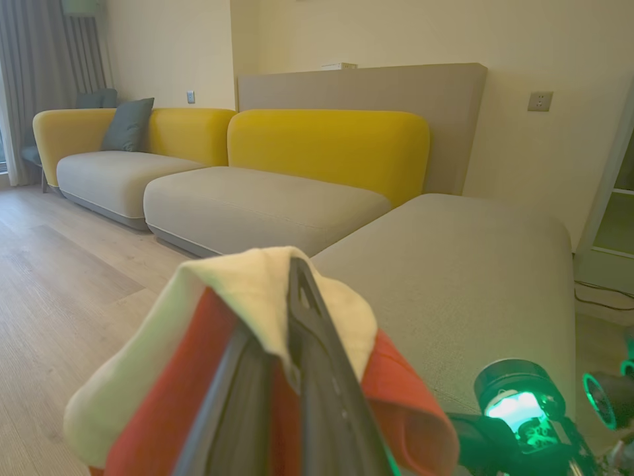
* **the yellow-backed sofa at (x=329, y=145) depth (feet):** 5.2
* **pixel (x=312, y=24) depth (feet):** 7.1
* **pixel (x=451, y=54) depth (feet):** 5.5
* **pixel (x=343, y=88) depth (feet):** 5.7
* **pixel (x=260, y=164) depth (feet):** 6.1
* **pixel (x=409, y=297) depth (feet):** 2.0
